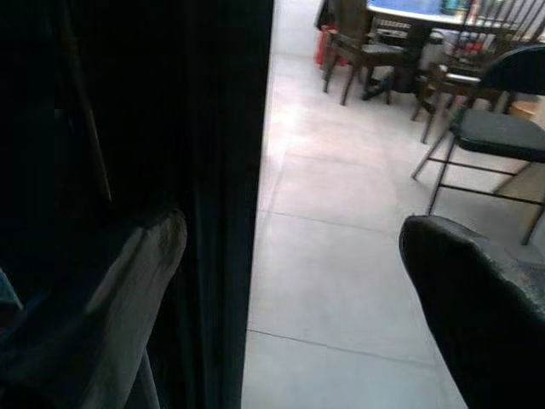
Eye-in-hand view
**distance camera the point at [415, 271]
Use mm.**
That's 94 mm.

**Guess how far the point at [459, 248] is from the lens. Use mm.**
Approximately 74 mm.

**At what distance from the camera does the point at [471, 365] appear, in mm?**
That's 70 mm.

